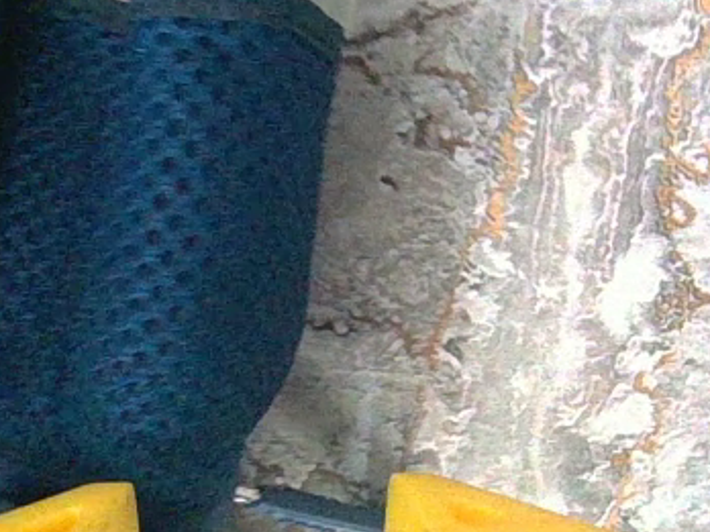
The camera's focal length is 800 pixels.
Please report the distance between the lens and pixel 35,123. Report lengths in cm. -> I'd say 10.0 cm.
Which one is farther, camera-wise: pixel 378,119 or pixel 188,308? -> That would be pixel 378,119.
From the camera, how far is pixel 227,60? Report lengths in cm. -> Its depth is about 9.4 cm.
